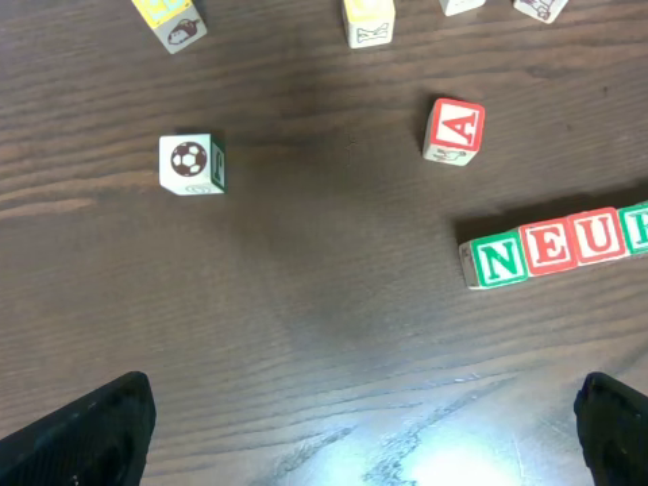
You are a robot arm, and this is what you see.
The distance from the camera to the spot at (54, 30) is 31.4cm.
In camera coordinates, the spot at (240, 29) has a depth of 30.5cm.
The camera is separated from the spot at (475, 191) by 28.1cm.
From the viewpoint of this photo, the spot at (276, 127) is 29.5cm away.
